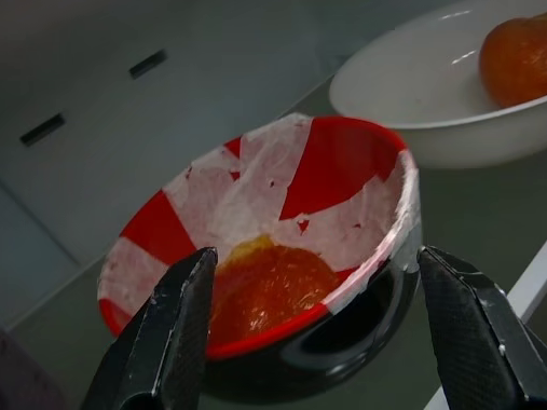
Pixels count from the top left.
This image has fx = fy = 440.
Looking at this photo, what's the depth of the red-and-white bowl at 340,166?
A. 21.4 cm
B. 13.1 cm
A. 21.4 cm
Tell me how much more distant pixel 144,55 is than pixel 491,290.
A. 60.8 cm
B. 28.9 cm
B. 28.9 cm
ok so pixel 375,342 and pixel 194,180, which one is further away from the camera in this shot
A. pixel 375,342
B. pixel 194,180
B. pixel 194,180
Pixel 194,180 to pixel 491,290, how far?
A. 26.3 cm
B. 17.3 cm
B. 17.3 cm
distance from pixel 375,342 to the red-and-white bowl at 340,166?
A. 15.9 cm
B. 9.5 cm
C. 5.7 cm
B. 9.5 cm
